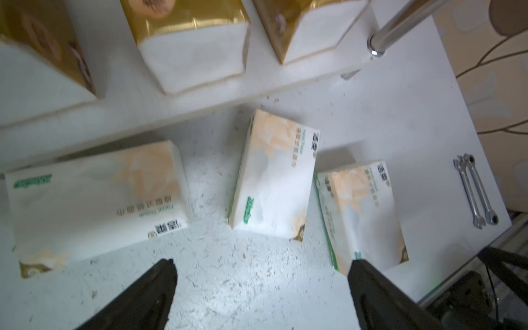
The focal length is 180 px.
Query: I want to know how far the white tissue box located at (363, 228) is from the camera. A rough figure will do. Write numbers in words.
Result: twenty-three centimetres
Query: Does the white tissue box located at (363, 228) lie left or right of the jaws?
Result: right
